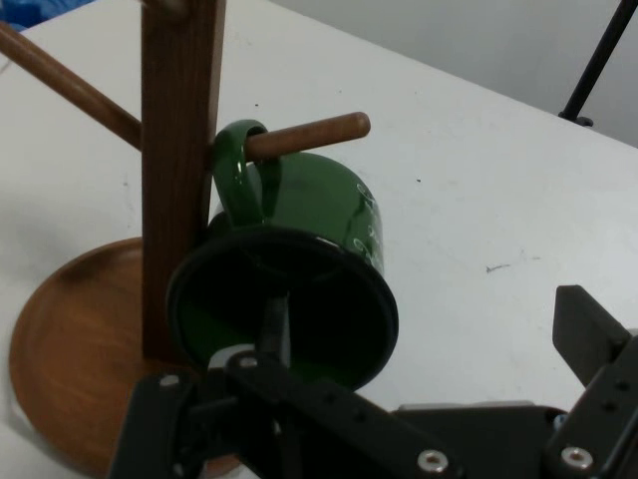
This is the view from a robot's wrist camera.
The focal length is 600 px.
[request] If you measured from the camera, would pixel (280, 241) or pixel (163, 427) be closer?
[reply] I'd say pixel (163, 427).
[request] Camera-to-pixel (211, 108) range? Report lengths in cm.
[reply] The depth is 20.7 cm.
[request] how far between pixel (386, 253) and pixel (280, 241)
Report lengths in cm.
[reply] Roughly 20.9 cm in a straight line.
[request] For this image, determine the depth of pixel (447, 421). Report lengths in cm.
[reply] About 11.4 cm from the camera.
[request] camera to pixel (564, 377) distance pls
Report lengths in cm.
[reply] It's about 36.2 cm away.
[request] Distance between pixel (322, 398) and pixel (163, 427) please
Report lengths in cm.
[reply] I get 3.0 cm.
